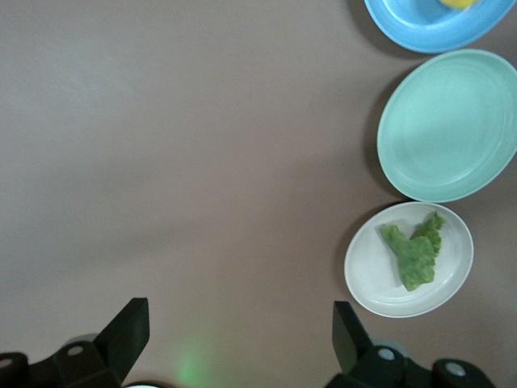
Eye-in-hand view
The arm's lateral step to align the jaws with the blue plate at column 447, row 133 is 26.5 cm to the right.
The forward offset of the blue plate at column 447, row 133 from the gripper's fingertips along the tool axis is 27.2 cm.
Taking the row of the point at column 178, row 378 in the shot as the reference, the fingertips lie above it.
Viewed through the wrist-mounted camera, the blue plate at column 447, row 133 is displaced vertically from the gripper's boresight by 12.6 cm up.
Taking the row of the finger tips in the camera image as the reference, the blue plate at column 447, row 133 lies above it.
